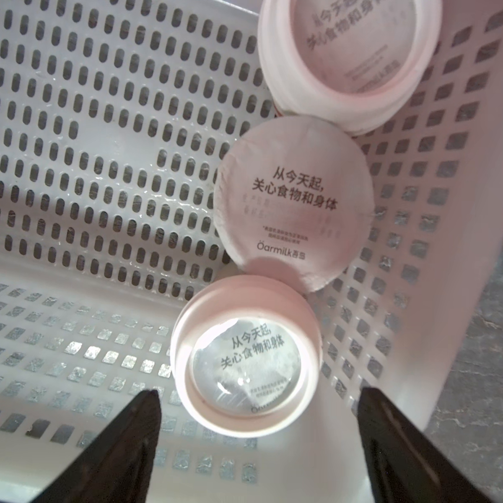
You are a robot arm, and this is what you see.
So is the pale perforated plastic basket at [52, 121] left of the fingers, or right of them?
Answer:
left
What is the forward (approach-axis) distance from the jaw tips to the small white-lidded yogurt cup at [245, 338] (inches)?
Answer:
~1.7 in
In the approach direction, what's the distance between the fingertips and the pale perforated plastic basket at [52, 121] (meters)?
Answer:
~0.130 m
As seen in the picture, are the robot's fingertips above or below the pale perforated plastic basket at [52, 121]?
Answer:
below
